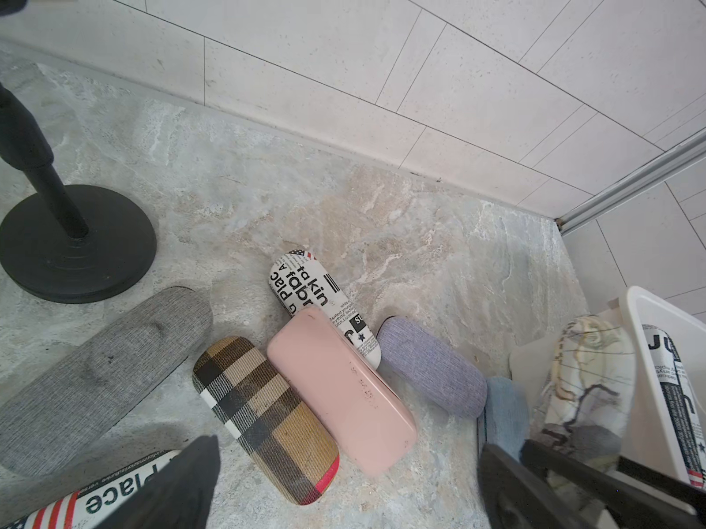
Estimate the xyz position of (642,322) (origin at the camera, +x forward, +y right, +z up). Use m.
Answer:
(0.341, 0.334, -0.063)

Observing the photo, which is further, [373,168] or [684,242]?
[684,242]

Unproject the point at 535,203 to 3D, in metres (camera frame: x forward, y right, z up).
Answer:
(0.641, 0.391, 0.121)

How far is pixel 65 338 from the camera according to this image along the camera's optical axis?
0.810 ft

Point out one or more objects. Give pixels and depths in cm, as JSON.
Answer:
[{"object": "pink case", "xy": [338, 389], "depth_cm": 27.6}]

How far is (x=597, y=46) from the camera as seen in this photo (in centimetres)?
39.7

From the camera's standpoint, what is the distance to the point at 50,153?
0.650 feet

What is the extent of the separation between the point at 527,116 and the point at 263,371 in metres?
0.515

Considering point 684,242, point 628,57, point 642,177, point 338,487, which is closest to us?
point 338,487

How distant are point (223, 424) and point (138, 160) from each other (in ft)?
0.937

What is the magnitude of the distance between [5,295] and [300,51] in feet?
1.272

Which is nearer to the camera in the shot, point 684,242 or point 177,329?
point 177,329

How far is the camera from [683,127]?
0.503 metres

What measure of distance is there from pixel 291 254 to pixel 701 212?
0.700 meters

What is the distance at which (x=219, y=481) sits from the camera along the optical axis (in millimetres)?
248

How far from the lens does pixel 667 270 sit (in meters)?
0.543

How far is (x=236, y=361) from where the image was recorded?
26.2 centimetres

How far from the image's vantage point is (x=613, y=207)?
633 mm
